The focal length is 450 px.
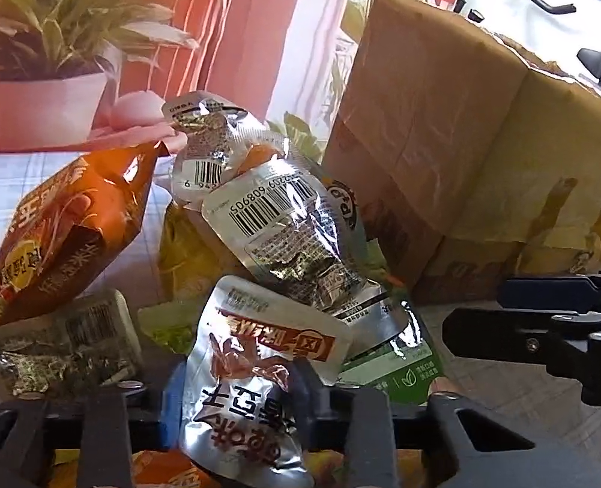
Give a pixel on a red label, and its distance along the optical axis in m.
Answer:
(245, 430), 0.132 m

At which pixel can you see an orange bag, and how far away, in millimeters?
(65, 238), 178 millimeters

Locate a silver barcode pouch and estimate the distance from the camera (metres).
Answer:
(286,238), 0.200 metres

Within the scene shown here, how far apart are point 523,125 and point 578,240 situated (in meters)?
0.188

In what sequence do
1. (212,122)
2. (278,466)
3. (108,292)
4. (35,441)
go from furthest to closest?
(212,122) → (108,292) → (278,466) → (35,441)

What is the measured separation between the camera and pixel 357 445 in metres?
0.076

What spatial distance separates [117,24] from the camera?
41.4 centimetres

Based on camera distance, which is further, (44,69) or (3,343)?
(44,69)

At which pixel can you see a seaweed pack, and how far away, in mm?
(58, 345), 206 mm

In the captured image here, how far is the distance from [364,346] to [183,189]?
0.375 ft

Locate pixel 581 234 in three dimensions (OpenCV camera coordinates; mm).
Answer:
(281, -11, 382)

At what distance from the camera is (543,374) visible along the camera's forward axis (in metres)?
0.347

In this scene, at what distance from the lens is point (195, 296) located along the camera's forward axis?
0.227 meters

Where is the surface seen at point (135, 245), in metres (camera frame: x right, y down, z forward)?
(-0.123, 0.001, 0.321)

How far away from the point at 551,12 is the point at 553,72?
105.3 centimetres

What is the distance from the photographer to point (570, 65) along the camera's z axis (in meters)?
1.217

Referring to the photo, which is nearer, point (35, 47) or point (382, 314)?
point (382, 314)

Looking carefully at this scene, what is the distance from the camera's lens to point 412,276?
0.352 metres

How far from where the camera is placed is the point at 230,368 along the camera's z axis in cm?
14.7

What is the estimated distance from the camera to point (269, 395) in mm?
141

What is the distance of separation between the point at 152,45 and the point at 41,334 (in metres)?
0.381
